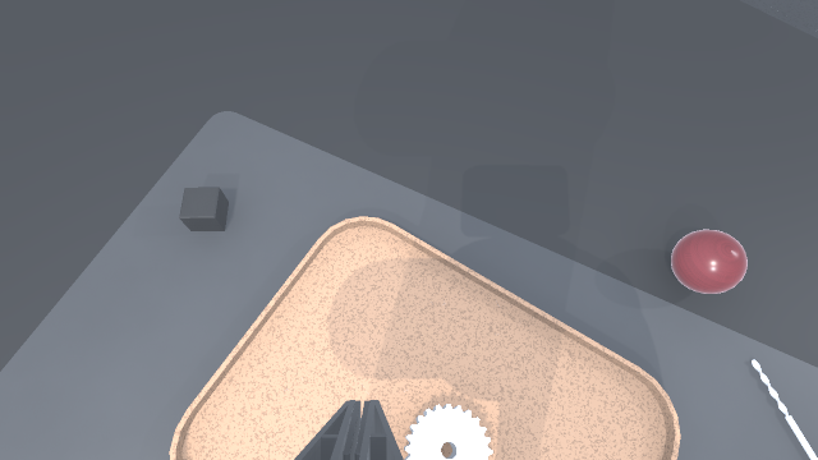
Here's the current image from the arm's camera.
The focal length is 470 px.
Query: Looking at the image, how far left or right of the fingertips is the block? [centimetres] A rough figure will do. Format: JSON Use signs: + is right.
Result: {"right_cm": -11}
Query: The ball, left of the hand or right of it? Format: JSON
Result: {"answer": "right"}
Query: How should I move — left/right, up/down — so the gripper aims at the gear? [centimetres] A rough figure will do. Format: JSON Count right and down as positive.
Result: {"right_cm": 4, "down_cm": 5}
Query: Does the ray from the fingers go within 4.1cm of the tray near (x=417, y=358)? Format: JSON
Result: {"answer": true}
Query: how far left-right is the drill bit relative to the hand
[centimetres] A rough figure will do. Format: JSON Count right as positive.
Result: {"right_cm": 24}
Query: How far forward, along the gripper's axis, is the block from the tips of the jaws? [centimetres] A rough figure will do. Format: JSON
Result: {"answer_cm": 14}
